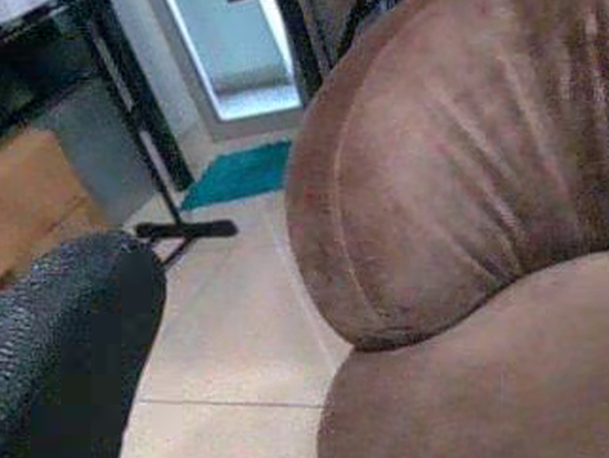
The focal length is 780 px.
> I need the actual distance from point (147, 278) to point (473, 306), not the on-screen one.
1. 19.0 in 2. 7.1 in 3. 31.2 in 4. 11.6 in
3
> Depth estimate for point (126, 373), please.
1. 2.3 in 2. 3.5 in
2
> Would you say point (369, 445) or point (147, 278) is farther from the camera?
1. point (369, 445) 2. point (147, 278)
1
